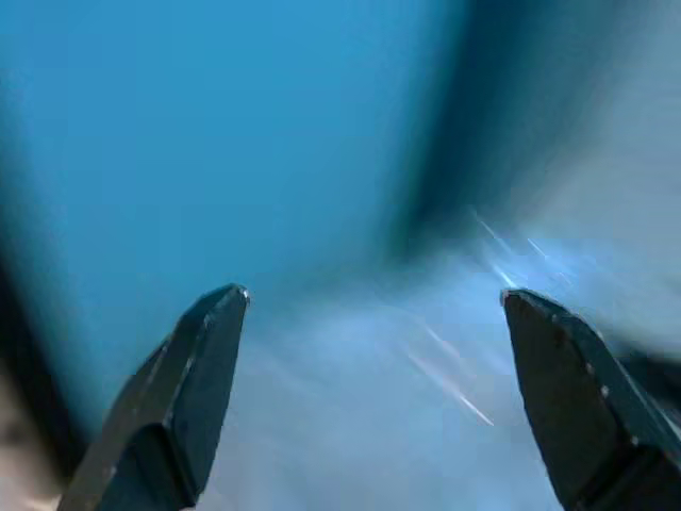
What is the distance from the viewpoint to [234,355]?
0.100m

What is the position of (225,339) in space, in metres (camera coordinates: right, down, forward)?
(-0.025, 0.018, 0.093)

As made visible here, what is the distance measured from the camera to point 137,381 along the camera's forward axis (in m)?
0.073

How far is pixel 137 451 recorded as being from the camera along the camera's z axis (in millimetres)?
66

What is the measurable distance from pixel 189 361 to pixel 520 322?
0.073 m

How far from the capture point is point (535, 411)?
9.2cm

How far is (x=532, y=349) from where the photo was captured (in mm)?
95

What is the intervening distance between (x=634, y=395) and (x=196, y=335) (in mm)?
76

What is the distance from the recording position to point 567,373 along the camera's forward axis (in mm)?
81

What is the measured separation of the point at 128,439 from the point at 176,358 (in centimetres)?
1.5

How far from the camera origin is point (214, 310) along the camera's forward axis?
0.088 metres

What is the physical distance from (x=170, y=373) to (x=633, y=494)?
0.076 m

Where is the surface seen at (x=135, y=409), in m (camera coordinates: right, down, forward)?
(-0.033, 0.024, 0.068)

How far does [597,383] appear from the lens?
0.073 metres

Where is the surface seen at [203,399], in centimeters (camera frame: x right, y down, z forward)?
(-2.5, 2.6, 7.9)

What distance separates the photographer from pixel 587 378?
0.245ft
